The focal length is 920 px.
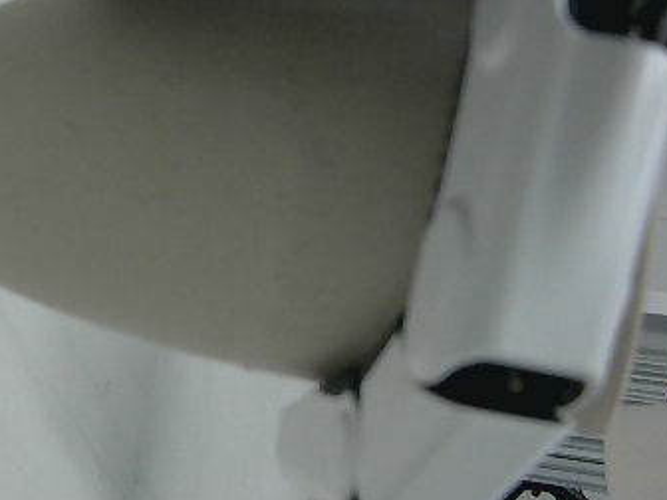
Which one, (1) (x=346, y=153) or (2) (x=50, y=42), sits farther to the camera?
(2) (x=50, y=42)

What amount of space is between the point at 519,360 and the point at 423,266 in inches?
0.48

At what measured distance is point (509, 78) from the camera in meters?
0.08

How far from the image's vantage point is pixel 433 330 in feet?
0.29

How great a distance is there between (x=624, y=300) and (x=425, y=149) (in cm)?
2.9

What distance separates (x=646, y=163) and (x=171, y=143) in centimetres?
6.0

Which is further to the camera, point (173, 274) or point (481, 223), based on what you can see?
point (173, 274)

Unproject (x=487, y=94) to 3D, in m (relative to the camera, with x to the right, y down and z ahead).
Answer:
(0.014, -0.014, 0.085)

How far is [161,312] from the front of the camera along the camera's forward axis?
0.415 ft

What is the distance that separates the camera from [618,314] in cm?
8.7

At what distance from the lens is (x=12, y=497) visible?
0.36 meters

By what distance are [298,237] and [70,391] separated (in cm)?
31.5

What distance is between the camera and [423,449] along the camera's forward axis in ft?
0.32

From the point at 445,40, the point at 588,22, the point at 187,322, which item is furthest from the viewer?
the point at 187,322

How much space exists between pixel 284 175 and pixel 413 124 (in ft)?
0.06

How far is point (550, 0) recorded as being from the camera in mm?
78

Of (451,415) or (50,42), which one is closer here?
(451,415)

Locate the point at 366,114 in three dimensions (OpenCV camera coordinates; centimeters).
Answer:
(0.4, -1.6, 10.8)

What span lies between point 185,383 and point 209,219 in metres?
0.46

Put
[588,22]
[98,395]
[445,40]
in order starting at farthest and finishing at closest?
[98,395]
[445,40]
[588,22]

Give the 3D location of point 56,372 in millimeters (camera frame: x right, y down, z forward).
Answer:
(-117, 52, 383)

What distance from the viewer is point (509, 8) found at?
0.08 m

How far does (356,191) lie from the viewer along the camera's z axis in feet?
0.36
